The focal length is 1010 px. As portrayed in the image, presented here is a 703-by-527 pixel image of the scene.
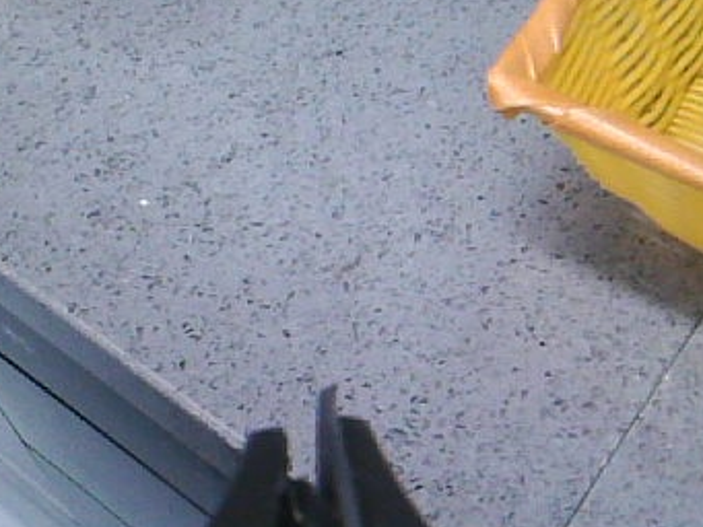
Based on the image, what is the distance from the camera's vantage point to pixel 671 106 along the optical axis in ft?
1.17

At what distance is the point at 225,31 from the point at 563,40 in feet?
0.52

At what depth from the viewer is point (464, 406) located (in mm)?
313

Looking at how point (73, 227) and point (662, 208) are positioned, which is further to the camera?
point (73, 227)

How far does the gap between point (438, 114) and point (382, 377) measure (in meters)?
0.11

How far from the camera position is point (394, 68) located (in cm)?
39.2

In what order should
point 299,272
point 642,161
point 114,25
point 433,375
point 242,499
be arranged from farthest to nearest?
1. point 114,25
2. point 299,272
3. point 433,375
4. point 642,161
5. point 242,499

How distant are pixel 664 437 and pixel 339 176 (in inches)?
5.43

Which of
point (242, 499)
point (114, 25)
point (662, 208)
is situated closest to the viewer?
point (242, 499)

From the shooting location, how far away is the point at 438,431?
308mm

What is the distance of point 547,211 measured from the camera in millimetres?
353

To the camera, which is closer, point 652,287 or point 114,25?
point 652,287

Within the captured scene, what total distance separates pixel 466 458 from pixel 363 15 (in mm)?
192

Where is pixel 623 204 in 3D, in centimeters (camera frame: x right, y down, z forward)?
(9.3, -2.0, 35.4)

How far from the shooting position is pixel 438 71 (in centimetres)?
39.1

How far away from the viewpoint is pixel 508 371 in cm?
31.9

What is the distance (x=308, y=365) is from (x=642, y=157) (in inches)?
4.72

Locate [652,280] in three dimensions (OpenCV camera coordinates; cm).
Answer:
(9.7, 0.5, 33.7)

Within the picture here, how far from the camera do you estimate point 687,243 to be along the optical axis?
0.31m

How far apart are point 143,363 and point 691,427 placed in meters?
0.17

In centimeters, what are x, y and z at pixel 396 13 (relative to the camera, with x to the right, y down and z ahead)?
(1.8, -10.1, 40.9)

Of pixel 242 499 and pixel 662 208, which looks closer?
pixel 242 499

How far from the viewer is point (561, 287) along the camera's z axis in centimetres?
33.6
